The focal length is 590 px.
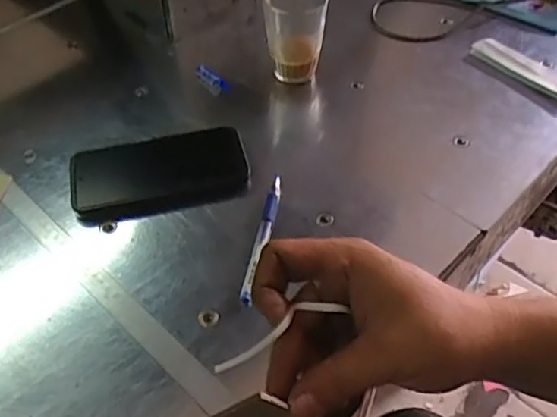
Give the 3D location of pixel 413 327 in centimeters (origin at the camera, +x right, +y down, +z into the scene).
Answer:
(6.8, 6.0, 29.5)

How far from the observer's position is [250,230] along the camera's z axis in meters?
0.520

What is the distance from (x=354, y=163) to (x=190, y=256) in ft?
0.594

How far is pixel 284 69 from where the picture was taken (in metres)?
0.629

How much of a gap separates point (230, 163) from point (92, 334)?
199mm

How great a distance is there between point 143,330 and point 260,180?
0.179 metres

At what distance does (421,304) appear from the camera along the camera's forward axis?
30.0 centimetres

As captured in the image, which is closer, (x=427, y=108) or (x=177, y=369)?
(x=177, y=369)

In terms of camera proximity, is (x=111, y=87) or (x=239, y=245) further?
(x=111, y=87)

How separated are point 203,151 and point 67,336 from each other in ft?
0.691

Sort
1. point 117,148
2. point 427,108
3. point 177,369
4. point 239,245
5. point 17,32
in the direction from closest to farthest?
point 177,369
point 239,245
point 117,148
point 427,108
point 17,32

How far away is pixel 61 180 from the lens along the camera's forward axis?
0.550m

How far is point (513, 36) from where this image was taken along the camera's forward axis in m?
0.689

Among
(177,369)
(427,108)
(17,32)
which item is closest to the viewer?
(177,369)

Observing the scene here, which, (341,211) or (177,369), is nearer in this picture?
(177,369)

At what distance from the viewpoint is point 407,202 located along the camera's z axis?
53.4 cm

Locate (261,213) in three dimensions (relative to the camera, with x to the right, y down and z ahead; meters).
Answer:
(-0.015, 0.004, 0.529)

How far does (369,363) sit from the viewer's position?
29.3cm

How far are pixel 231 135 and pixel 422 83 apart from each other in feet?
0.735

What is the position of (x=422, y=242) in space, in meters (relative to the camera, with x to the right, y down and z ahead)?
(0.126, 0.030, 0.515)

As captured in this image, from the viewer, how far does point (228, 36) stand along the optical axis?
704mm

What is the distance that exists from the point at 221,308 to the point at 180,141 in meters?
0.185

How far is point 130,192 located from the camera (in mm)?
540
